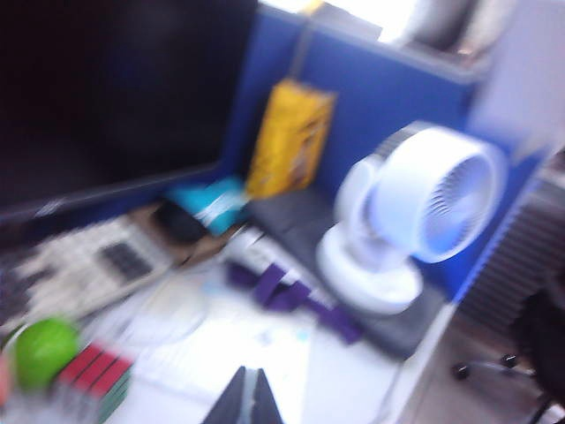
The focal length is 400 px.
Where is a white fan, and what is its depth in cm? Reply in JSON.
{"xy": [420, 198], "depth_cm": 59.4}
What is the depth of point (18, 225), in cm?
57.8
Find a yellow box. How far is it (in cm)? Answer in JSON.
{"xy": [297, 118], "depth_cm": 86.3}
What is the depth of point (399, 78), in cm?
87.2
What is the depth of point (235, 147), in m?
0.979
